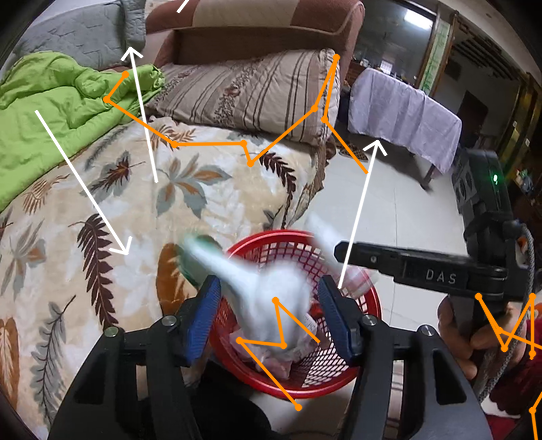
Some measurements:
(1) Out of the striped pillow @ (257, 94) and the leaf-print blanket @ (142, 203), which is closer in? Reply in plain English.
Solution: The leaf-print blanket is in front.
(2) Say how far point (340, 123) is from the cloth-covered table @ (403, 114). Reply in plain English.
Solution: approx 92.6 cm
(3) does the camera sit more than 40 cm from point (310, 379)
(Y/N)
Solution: N
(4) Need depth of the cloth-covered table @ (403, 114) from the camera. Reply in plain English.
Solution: I'd say 126.7 cm.
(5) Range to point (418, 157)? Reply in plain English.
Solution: Approximately 204.8 cm.
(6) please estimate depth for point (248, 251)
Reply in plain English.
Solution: I'd estimate 26.0 cm.
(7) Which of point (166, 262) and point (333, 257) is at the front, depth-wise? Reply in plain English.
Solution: Point (333, 257), I think.
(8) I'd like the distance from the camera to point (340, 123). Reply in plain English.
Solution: Somewhere near 210.8 cm.
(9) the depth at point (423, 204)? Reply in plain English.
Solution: It's about 130.4 cm away.
